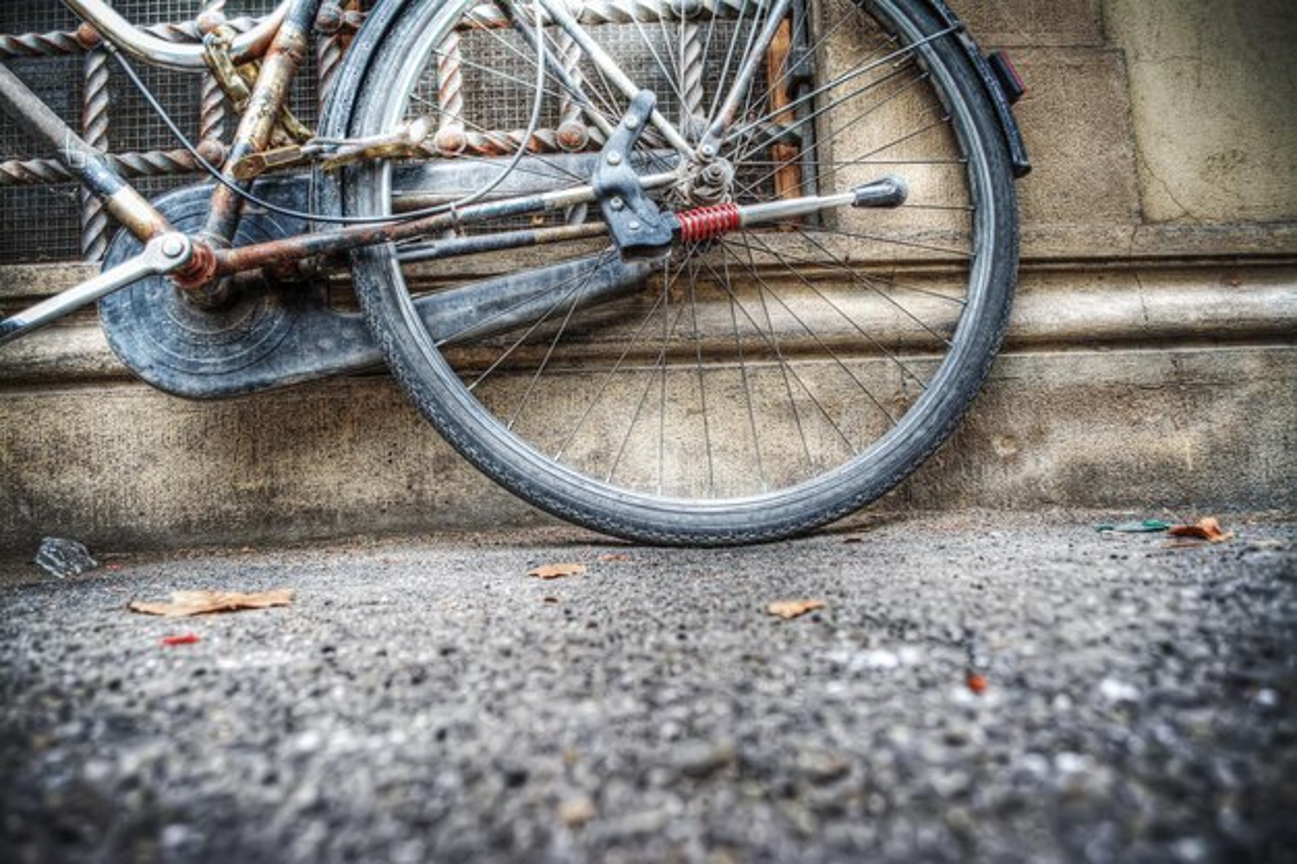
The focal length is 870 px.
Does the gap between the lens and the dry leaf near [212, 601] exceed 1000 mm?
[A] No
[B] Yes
A
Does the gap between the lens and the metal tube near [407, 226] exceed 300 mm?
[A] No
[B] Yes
B
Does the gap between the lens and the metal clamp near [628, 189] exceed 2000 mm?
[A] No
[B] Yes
A
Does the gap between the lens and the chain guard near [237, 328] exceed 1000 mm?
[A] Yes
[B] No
B
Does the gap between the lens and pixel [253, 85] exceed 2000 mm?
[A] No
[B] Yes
A
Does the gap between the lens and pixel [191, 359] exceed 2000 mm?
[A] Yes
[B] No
B
